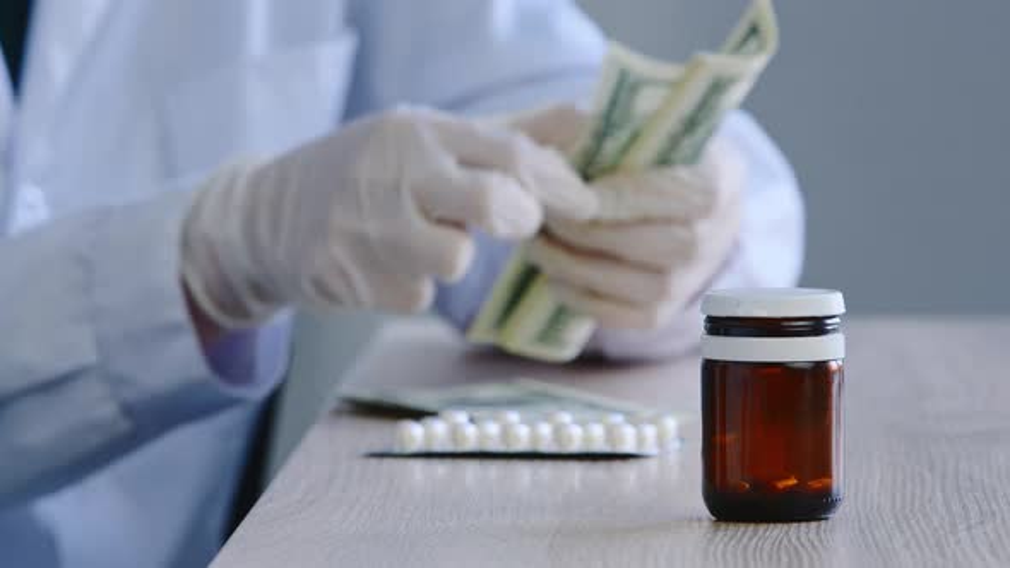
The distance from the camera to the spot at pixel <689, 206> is 992 millimeters.
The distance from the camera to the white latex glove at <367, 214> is 937 millimeters.
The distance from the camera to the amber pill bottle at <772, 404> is 649 millimeters.
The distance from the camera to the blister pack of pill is 767 millimeters.
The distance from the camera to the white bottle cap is 645 millimeters.
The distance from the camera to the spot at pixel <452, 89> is 1272 millimeters.
